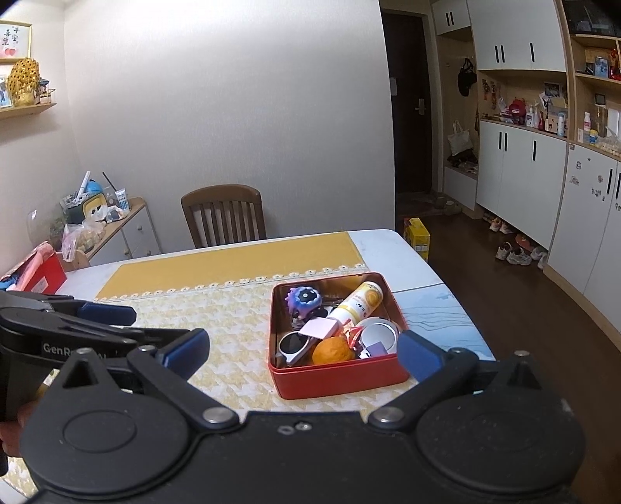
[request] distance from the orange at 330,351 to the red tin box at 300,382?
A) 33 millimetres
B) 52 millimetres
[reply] B
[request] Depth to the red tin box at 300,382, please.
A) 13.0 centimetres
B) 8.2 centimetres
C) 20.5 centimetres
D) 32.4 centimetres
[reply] D
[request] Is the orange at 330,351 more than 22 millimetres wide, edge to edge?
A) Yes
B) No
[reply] A
